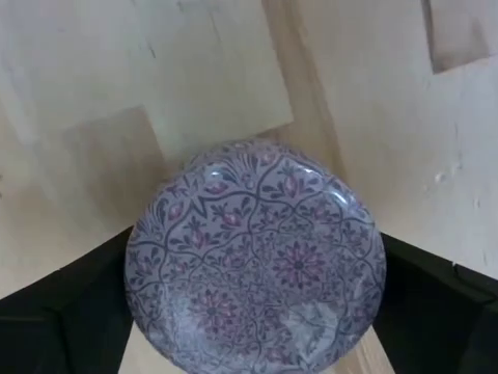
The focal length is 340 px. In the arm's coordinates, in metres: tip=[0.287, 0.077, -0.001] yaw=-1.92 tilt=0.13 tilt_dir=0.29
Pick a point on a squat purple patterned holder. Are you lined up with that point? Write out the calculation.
Squat purple patterned holder: pixel (256, 266)
Going straight down, the gripper lands at: (253, 244)
Error right in the picture ≈ 0.000 m
Error up in the picture ≈ 0.008 m, after correcting for the viewing angle (in raw pixels, the point is below the landing spot)
Picture right, in the arm's axes = (cos(yaw), sin(yaw)) = (cos(-1.92), sin(-1.92)) = (-0.342, -0.940)
Picture up, in the arm's axes = (-sin(yaw), cos(yaw)) = (0.940, -0.342)
Move = error right * picture right + error up * picture up = 0.000 * (-0.342, -0.940) + 0.008 * (0.940, -0.342) = (0.008, -0.003) m
Goal = tip + move = (0.287, 0.077) + (0.008, -0.003) = (0.295, 0.074) m
Length of the move = sqrt(0.008^2 + (-0.003)^2) = 0.009 m
Lined up (within 0.02 m)? 0.009 < 0.02, so yes
